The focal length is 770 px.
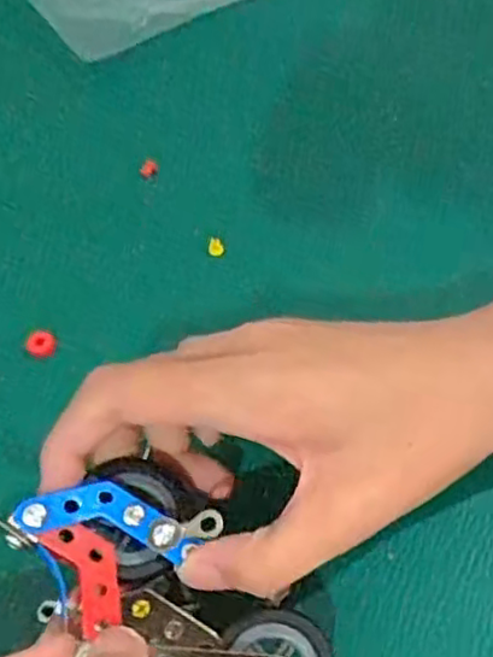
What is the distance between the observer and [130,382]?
222 mm

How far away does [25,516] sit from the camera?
0.221m

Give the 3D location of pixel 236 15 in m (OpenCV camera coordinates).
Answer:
(-0.003, -0.169, 0.442)

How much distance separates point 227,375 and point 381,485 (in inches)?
2.11

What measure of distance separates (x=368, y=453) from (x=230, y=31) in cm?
30.9

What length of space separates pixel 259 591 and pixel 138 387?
6.6 cm

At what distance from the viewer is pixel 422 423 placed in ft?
0.705

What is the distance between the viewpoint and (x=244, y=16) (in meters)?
0.444

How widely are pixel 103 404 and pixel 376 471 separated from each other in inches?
3.10

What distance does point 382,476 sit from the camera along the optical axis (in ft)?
0.704

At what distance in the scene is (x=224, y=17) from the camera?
17.40 inches

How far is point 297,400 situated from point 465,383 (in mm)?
51

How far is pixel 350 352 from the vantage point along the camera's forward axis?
0.225m

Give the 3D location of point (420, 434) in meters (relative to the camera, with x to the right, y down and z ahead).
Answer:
(0.050, 0.031, 0.215)

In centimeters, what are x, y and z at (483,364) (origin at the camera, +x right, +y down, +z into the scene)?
(7.2, 1.1, 22.6)

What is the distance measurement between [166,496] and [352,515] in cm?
6.2

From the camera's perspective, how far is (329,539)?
0.701 ft

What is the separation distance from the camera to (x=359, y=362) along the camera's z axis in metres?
0.222
